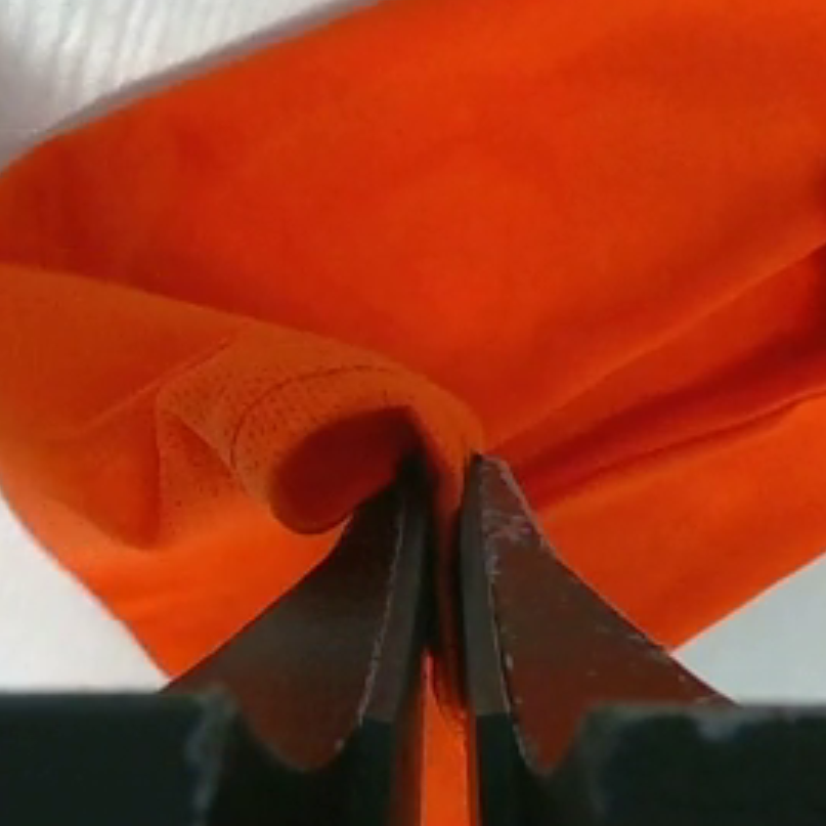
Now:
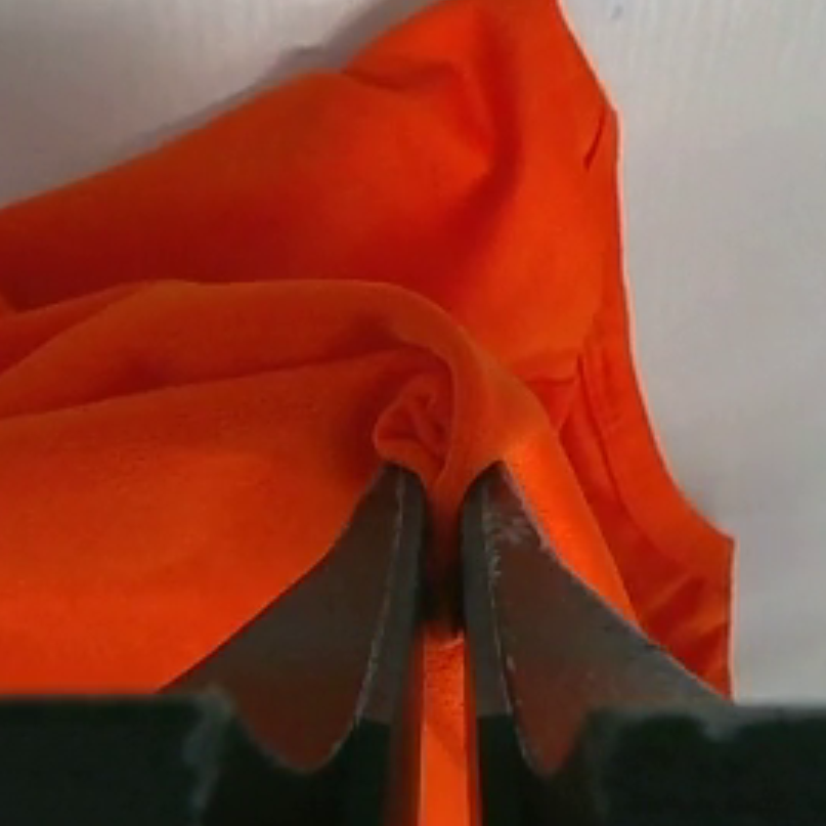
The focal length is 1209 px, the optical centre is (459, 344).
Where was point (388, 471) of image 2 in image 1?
on the gripper
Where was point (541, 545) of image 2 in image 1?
on the gripper
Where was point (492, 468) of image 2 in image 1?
on the gripper
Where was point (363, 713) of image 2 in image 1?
on the gripper
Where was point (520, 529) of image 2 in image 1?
on the gripper
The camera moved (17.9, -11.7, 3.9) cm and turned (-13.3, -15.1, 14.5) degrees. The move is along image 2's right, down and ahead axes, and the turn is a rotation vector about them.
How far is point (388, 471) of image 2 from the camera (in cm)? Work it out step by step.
Match in image 1: it moves with the camera, so can't triangulate
Depth ≈ 13.5 cm
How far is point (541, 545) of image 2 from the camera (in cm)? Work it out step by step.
Match in image 1: it moves with the camera, so can't triangulate
Depth ≈ 11.1 cm
